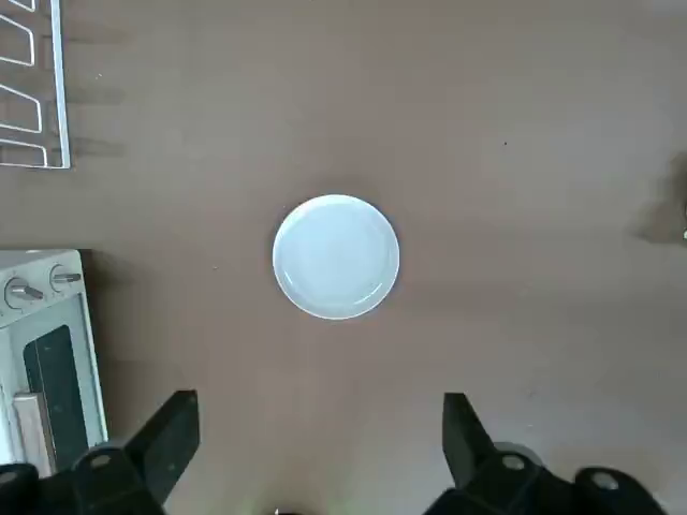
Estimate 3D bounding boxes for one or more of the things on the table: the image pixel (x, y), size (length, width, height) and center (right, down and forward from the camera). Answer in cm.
1. white plate: [336, 256]; [18.1, 18.1, 1.6]; [-1.1, 0.0, 62.3] cm

